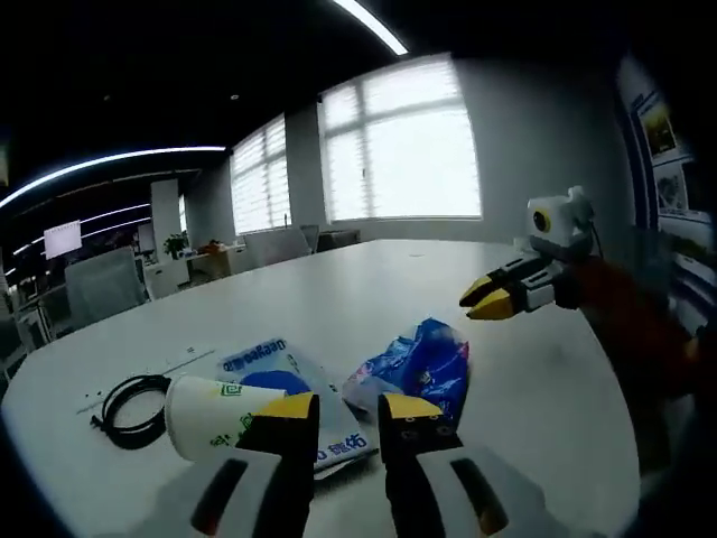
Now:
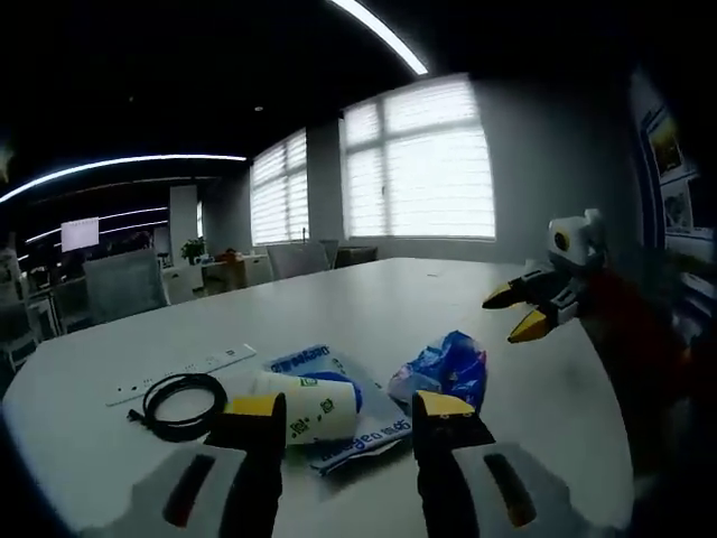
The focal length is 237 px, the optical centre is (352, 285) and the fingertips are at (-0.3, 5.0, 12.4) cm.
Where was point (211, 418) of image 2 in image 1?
[160, 422]
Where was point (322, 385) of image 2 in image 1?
[245, 393]
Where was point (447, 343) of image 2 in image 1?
[420, 334]
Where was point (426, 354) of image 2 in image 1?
[395, 347]
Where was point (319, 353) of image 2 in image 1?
[275, 348]
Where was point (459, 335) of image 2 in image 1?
[434, 324]
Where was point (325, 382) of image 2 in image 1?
[250, 390]
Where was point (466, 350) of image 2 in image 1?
[443, 342]
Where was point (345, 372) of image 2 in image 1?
[299, 371]
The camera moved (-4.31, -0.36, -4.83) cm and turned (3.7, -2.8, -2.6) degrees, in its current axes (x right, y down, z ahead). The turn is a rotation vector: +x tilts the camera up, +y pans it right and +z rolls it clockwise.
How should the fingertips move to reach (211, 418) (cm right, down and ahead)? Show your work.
In image 1: (160, 422)
Lens distortion: too large to triangulate
Depth ≈ 20.1 cm
Right of the camera ≈ -16.0 cm
Down from the camera ≈ 15.0 cm
Offset = (right, down, depth) − fingertips = (-16.0, 15.0, 20.1) − (-0.3, 5.0, 12.4) = (-15.7, 10.0, 7.7) cm
Is that point where the fingertips would close? no
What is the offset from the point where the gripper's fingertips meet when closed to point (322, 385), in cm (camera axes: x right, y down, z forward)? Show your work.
In image 1: (245, 393)
Lens distortion: too large to triangulate
Depth ≈ 18.4 cm
Right of the camera ≈ -2.6 cm
Down from the camera ≈ 8.3 cm
Offset = (right, down, depth) − fingertips = (-2.6, 8.3, 18.4) − (-0.3, 5.0, 12.4) = (-2.3, 3.3, 6.0) cm
Is that point where the fingertips would close? no
